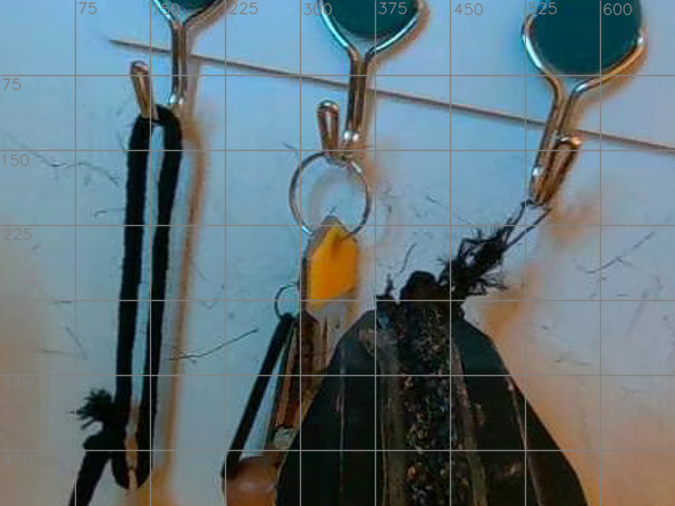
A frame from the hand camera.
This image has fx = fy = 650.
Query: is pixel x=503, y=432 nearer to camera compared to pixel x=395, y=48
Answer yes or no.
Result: yes
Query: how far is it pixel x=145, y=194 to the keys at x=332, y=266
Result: approximately 5.1 cm
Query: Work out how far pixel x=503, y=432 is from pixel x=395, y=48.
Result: approximately 8.6 cm
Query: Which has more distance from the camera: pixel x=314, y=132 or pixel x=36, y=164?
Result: pixel x=36, y=164
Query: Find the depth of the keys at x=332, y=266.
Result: approximately 14.0 cm
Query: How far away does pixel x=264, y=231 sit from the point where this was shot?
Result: approximately 15.4 cm
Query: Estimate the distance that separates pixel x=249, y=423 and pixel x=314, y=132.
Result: approximately 7.2 cm
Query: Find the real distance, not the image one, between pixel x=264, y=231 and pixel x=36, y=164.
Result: approximately 6.5 cm
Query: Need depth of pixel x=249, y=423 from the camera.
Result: approximately 15.8 cm
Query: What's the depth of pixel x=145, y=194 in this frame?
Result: approximately 15.7 cm
